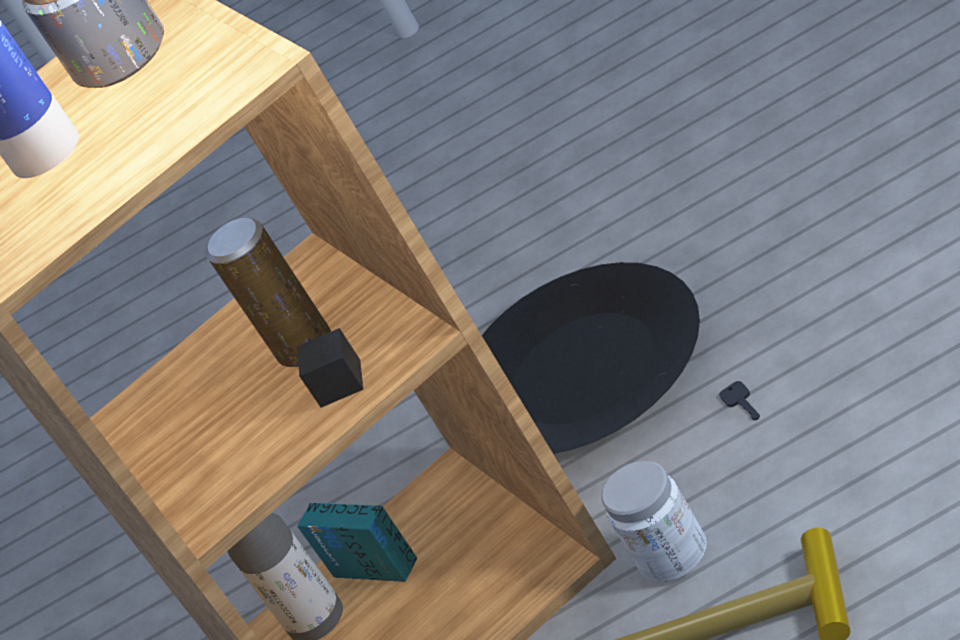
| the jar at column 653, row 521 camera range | 7.0 ft |
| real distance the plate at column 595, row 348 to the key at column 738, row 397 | 0.6 ft |
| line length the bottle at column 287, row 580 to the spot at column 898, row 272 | 2.1 ft |
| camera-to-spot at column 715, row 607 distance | 6.9 ft |
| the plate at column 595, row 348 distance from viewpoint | 8.0 ft |
